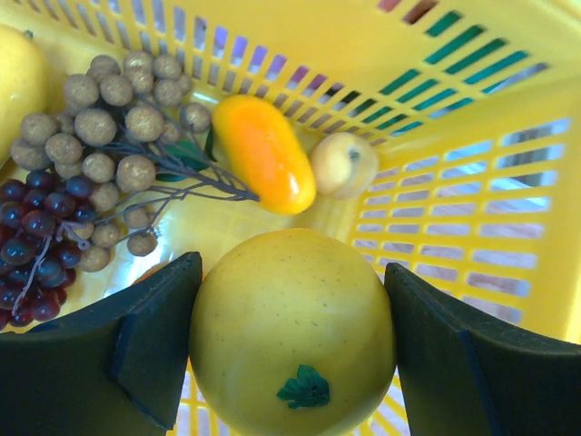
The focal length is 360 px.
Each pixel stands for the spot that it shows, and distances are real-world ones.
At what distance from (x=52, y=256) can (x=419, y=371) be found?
10.14 inches

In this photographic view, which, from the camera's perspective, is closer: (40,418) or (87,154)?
(40,418)

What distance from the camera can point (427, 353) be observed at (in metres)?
0.096

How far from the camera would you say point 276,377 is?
0.311ft

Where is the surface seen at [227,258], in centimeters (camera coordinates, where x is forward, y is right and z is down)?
(12.5, -2.4, 1.3)

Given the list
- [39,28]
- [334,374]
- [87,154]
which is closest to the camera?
[334,374]

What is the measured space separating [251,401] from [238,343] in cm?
1.6

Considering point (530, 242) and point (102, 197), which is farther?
point (102, 197)

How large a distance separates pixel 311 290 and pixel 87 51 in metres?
0.326

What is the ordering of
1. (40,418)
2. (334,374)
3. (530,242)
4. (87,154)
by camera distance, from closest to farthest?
(40,418), (334,374), (530,242), (87,154)

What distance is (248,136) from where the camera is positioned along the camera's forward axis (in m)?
0.297

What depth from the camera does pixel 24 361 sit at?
50mm

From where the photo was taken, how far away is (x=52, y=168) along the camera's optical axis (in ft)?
0.884

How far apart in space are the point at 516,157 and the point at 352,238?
0.180 metres

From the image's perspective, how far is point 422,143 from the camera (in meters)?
0.305

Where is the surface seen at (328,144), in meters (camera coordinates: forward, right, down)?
(0.317, 0.029, -0.068)

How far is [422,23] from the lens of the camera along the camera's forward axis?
189 mm

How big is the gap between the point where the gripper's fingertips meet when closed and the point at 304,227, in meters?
0.218

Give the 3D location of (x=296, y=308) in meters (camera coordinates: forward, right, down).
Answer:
(0.101, 0.000, 0.025)

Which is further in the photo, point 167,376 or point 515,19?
point 515,19

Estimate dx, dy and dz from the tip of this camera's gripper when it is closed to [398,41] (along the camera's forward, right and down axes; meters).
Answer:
(0.057, 0.061, -0.124)

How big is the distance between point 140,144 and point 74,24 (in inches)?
4.71

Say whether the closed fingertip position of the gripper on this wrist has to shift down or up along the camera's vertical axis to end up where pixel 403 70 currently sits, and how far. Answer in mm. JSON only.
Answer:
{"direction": "up", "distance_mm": 117}

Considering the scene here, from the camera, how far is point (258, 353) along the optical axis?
0.097 m

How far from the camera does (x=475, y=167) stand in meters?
0.249

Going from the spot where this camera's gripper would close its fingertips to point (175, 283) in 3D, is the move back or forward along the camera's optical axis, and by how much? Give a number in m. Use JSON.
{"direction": "back", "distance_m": 0.038}
